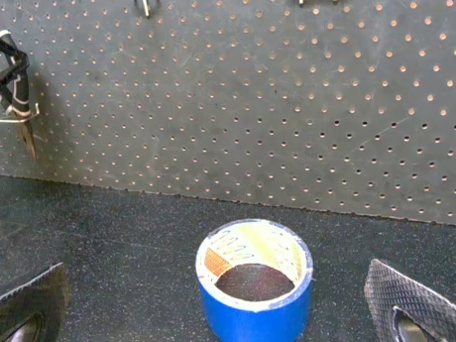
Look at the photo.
Q: Does the right half of the photo contain more or less of the pegboard seen at (348, 105) than the left half?
A: more
Q: Between saying the pegboard seen at (348, 105) is on the photo's right and saying it is on the photo's left, which is the mistake, the first or the second?
A: the second
